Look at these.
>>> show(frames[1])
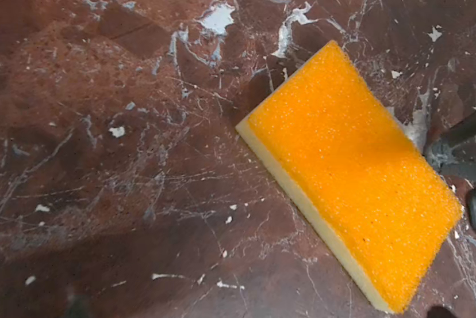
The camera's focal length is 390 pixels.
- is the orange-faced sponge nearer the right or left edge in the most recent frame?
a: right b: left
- a: right
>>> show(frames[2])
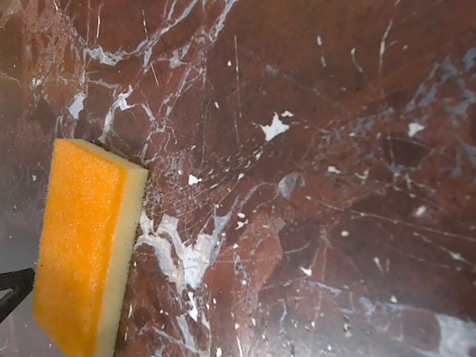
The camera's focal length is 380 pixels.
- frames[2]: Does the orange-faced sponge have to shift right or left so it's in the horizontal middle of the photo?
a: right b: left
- a: right
